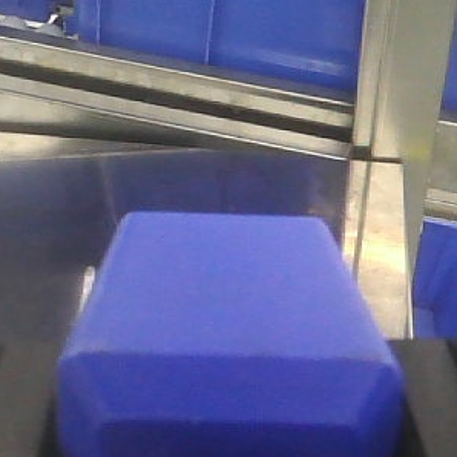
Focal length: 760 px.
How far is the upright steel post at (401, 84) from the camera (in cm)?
58.3
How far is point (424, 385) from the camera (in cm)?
10.7
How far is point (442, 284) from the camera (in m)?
1.209
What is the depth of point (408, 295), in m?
0.483
